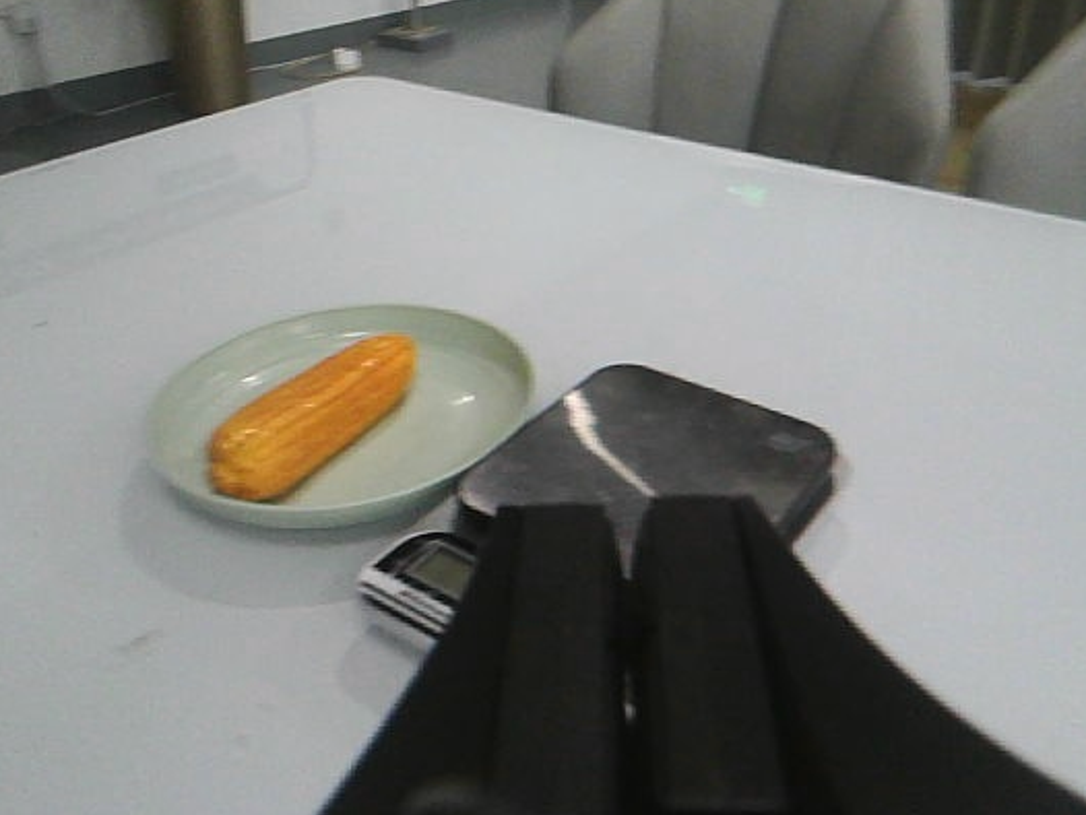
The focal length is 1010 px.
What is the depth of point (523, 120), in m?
1.070
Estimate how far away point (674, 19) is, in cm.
125.8
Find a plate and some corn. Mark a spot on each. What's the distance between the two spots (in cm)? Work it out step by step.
Plate: pixel (465, 405), depth ≈ 56.4 cm
Corn: pixel (308, 417), depth ≈ 49.4 cm
Difference in the image plane ≈ 6.6 cm
Depth difference = 56.4 - 49.4 = 7.0 cm
Total distance = sqrt(difference in the image plane^2 + depth difference^2) = sqrt(6.6^2 + 7.0^2) = 9.6 cm
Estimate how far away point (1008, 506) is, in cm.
50.1
